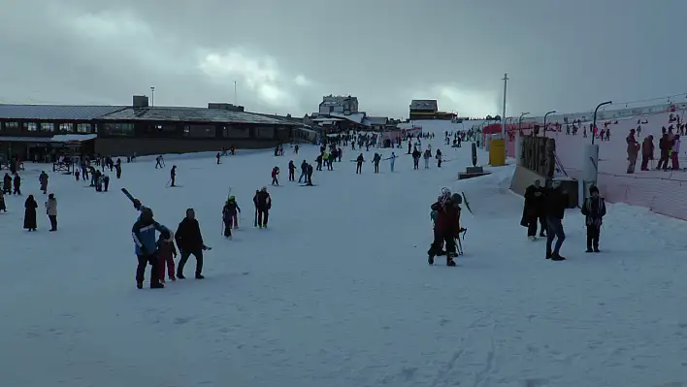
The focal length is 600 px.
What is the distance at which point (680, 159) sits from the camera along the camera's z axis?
65.6 feet

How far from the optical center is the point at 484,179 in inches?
807

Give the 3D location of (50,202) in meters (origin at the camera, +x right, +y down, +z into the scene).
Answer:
(-8.54, 0.26, 17.55)

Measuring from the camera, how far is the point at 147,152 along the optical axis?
5994cm

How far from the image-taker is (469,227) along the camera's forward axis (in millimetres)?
15148

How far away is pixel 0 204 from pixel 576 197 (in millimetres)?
19395

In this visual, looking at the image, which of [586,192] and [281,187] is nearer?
[586,192]

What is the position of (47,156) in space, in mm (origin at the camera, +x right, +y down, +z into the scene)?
(-28631, -3561, 58031)

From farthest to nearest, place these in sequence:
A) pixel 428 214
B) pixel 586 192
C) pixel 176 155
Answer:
pixel 176 155 > pixel 428 214 > pixel 586 192

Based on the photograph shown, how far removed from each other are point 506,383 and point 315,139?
67235 millimetres

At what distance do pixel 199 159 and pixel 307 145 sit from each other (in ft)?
48.2

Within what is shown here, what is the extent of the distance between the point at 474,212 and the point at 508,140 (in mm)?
17524

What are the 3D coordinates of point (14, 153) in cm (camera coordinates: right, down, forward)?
(-3389, -409, 6181)

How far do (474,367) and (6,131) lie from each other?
68.7 meters

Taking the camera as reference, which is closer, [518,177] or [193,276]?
[193,276]

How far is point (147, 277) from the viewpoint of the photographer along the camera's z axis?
33.7 feet

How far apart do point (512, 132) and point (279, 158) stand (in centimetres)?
1644

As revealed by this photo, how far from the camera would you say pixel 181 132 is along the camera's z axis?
199ft

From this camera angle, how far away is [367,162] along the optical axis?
129ft

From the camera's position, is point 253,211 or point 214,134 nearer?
point 253,211

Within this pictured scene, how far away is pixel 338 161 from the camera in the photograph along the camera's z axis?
40594 millimetres

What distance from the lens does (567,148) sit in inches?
985

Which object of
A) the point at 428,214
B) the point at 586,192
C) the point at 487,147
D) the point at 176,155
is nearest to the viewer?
the point at 586,192
